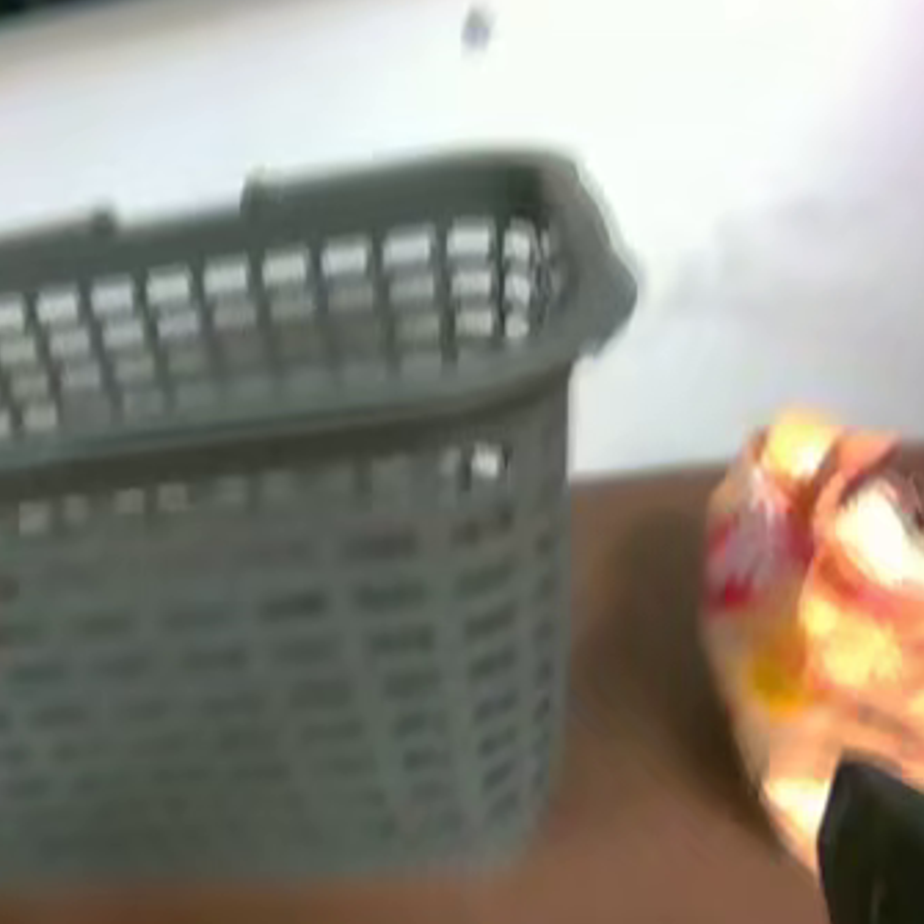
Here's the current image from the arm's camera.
**Question:** So in this frame, is the gripper off to the right or the left of the basket near x=92, y=508?
**Answer:** Right.

**Question:** Assuming the orange spaghetti pack near x=859, y=641 does not move, does the gripper need to slide leftward to line up with it?
**Answer:** No.

